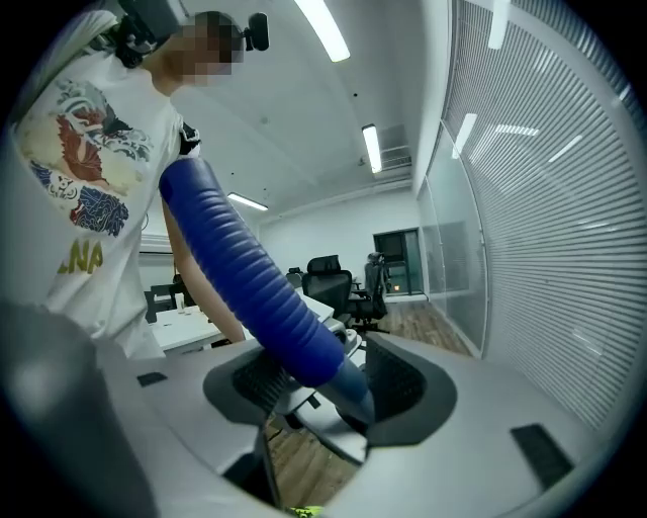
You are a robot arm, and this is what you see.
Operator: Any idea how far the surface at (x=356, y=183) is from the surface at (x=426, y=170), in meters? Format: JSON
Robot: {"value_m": 2.17}
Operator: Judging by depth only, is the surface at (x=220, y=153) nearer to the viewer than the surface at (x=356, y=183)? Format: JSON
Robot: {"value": true}
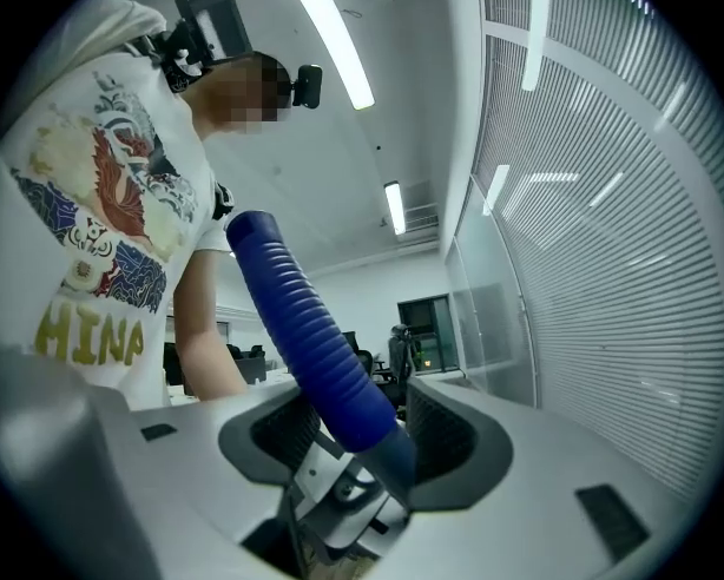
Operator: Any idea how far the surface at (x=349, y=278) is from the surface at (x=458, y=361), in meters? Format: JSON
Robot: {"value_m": 3.44}
